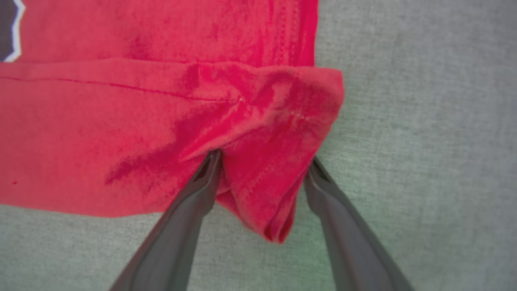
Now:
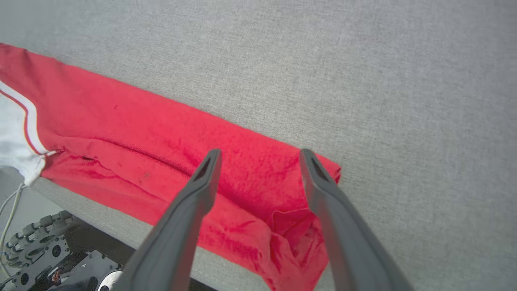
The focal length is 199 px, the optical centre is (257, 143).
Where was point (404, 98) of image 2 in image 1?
[435, 26]
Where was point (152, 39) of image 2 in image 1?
out of view
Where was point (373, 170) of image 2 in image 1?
[380, 179]
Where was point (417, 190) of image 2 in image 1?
[450, 199]
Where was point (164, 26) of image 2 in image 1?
out of view
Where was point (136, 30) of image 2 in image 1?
out of view
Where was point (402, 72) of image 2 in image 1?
out of view
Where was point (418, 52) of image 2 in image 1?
out of view
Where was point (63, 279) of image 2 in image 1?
out of view
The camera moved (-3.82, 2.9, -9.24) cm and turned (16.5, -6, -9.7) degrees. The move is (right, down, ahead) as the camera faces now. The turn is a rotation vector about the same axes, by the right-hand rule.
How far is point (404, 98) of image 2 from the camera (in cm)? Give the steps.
Same point in image 1: (435, 26)
Lens distortion: too large to triangulate
Depth by eye ≈ 18.1 cm
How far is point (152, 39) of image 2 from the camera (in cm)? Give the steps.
Same point in image 1: out of view, so can't triangulate
Depth by eye ≈ 23.9 cm
